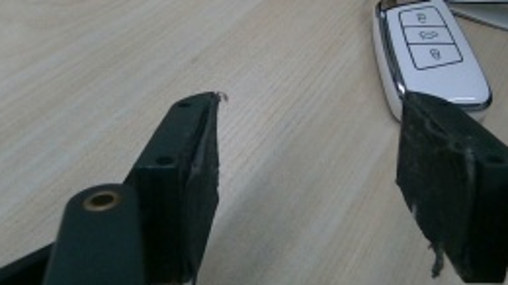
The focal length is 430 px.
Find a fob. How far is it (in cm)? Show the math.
Location: (426, 59)
Endpoints: (378, 58), (473, 58)
Apparent span = 473 - 378 = 95 px
Real span ~ 3.8 cm
Distance from the camera = focal length * real span / apparent span = 430 * 3.8 / 95 = 17.2 cm
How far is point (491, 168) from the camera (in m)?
0.068
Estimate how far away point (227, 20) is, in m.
0.185
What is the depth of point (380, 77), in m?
0.181
